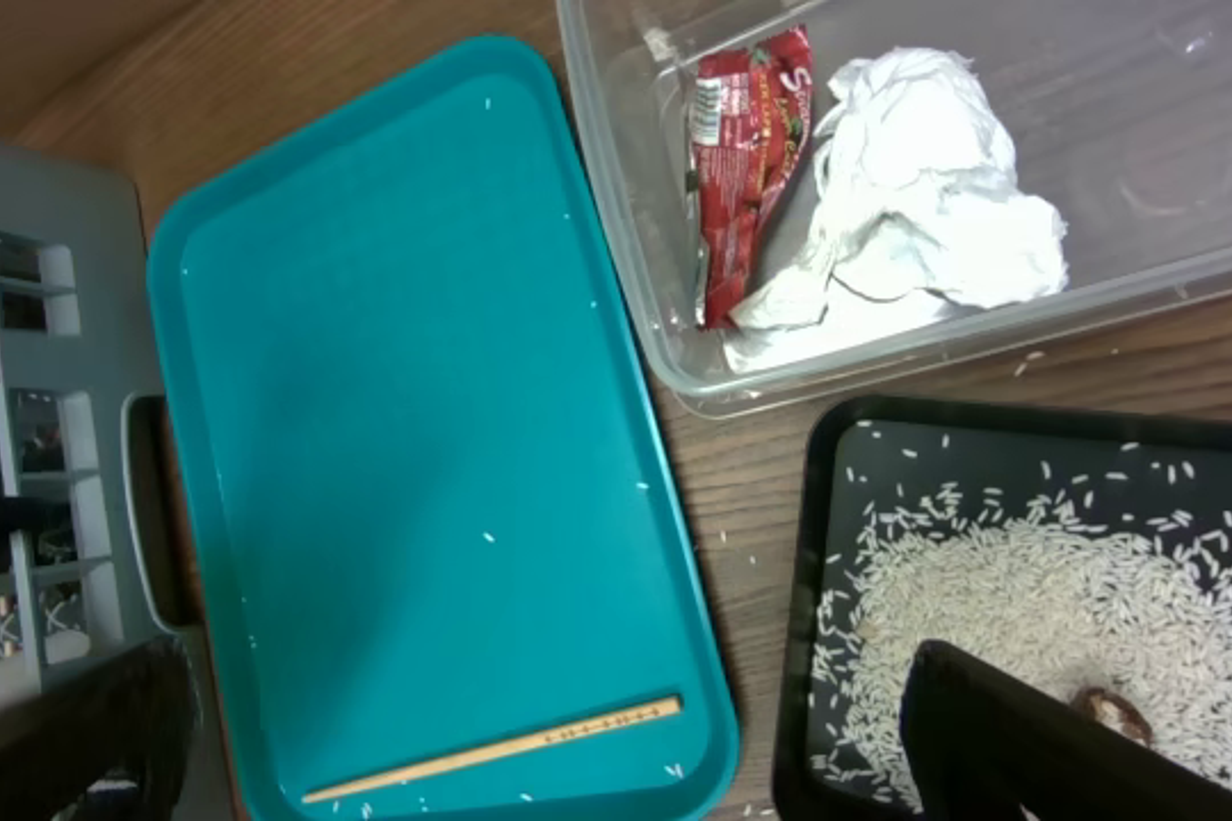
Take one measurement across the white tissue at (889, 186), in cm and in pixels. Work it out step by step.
Physical span ≈ 9.5 cm
Endpoints: (877, 60), (901, 296)
Span in the image = √((901 − 877)² + (296 − 60)²) = 237 px
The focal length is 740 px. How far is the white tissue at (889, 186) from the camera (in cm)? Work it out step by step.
Distance from the camera = focal length × physical span ÷ span in the image = 740 × 9.5 ÷ 237 = 29.7 cm
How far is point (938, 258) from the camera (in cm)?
30.0
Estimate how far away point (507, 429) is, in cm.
39.5
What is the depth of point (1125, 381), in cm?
28.9
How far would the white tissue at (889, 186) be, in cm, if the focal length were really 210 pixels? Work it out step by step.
Distance from the camera = focal length × physical span ÷ span in the image = 210 × 9.5 ÷ 237 = 8.4 cm
